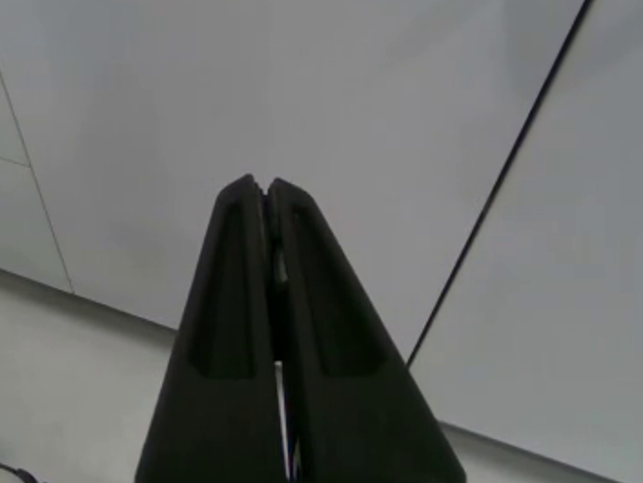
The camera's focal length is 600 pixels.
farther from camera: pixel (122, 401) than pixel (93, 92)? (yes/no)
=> yes
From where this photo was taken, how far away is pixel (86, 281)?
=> approx. 0.679 m
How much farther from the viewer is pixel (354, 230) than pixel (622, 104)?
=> approx. 0.144 m
